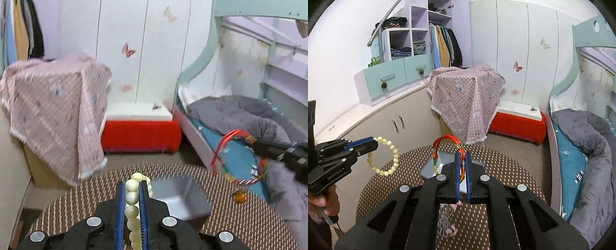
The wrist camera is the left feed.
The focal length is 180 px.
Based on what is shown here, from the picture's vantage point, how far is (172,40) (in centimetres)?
155.5

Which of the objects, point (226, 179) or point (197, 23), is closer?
point (226, 179)

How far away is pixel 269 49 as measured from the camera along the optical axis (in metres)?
1.767

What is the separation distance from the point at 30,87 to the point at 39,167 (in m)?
0.547

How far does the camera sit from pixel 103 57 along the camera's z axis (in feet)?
4.883

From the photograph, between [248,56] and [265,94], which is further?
[265,94]

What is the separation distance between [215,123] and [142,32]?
97.4 cm

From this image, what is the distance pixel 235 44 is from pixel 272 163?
1384 millimetres

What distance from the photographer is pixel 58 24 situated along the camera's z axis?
1.190 meters

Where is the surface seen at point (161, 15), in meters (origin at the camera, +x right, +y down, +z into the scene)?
(0.097, -0.971, 1.427)

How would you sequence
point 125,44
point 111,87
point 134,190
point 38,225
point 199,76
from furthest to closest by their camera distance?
point 199,76
point 111,87
point 125,44
point 38,225
point 134,190

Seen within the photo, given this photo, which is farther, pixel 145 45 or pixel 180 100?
pixel 180 100

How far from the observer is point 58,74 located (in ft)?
2.652

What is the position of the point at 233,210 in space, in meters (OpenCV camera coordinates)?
(0.184, 0.185, 0.353)

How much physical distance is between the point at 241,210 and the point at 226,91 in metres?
1.739

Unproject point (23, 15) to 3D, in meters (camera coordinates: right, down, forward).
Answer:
(-0.826, -0.769, 0.834)

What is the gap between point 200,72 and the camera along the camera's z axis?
1.747 metres

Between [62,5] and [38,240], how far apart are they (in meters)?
1.688

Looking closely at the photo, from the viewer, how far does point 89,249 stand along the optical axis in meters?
0.055

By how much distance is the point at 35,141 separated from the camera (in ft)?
2.979

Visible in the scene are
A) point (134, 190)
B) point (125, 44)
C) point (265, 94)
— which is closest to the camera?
point (134, 190)

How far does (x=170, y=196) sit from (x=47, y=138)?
85.1 cm

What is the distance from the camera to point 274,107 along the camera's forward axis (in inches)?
70.66
